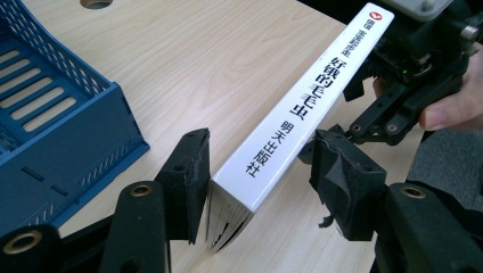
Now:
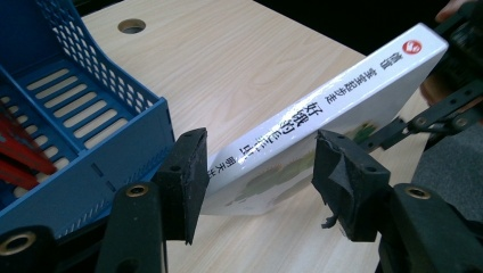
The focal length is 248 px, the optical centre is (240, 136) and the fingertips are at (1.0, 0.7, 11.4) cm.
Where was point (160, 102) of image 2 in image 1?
[111, 89]
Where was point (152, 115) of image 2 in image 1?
[102, 104]
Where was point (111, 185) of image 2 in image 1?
[58, 188]
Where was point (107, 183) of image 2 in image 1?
[53, 186]
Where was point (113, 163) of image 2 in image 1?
[58, 161]
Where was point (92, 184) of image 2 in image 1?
[31, 189]
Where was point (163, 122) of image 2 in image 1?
[120, 111]
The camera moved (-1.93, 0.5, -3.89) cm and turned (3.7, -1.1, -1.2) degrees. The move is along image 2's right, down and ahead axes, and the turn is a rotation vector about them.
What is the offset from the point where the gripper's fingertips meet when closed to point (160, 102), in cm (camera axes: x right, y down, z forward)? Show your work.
Same point in image 1: (111, 89)
Lens distortion: small
With the camera's turn undone = (111, 89) rotated by (-3.7, 1.1, 1.2) degrees = (119, 103)
Disparity in x = 119 - 160 = -41 px
Pixels from centre = 119 - 240 = -121 px
Depth = (focal length * move right - pixels from centre * move ahead) / disparity = (248 * (-1.93) - (-121) * (-3.89)) / (-41) = (-478.64 - 470.69) / (-41) = -949.33 / (-41) = 23.2 cm
Right of the camera = (x - centre x) * depth / focal length = (160 - 240) * 23.2 / 248 = -7.5 cm
Down from the camera = (y - centre y) * depth / focal length = (102 - 136) * 23.2 / 248 = -3.2 cm
From the fingertips = (right, down, depth) - fingertips = (-7.5, -3.2, 23.2) - (1.0, 0.7, 11.4) = (-8.5, -3.9, 11.8) cm
Would the fingertips close on that exact spot? no
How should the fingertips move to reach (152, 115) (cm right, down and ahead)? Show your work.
Same point in image 1: (102, 104)
Lens distortion: small
With the camera's turn undone = (102, 104) rotated by (-3.7, 1.1, 1.2) degrees = (110, 118)
Disparity in x = 110 - 152 = -42 px
Pixels from centre = 110 - 240 = -130 px
Depth = (focal length * move right - pixels from centre * move ahead) / disparity = (248 * (-1.93) - (-130) * (-3.89)) / (-42) = (-478.64 - 505.7) / (-42) = -984.34 / (-42) = 23.4 cm
Right of the camera = (x - centre x) * depth / focal length = (152 - 240) * 23.4 / 248 = -8.3 cm
Down from the camera = (y - centre y) * depth / focal length = (115 - 136) * 23.4 / 248 = -2.0 cm
From the fingertips = (right, down, depth) - fingertips = (-8.3, -2.0, 23.4) - (1.0, 0.7, 11.4) = (-9.3, -2.7, 12.0) cm
Would the fingertips close on that exact spot? no
